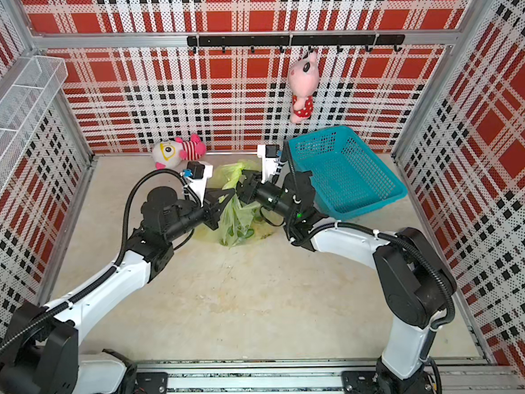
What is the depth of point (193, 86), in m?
1.067
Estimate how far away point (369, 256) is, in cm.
55.0
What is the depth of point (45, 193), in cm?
100.7
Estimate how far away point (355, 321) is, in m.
0.859
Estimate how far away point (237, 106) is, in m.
1.135
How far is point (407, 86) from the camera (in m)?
1.054
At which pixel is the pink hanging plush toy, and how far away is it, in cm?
(302, 75), 92.1 cm
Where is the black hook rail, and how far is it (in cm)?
(367, 41), 89.4 cm
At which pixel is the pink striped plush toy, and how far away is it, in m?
(191, 150), 1.166 m
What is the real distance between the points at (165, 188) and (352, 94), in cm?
76.6
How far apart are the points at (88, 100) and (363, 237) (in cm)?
95.1
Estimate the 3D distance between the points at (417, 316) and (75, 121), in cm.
112.9
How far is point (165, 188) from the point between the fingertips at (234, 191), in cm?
19.0
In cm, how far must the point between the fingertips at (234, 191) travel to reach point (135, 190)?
22.3
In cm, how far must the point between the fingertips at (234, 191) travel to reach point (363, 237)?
30.5
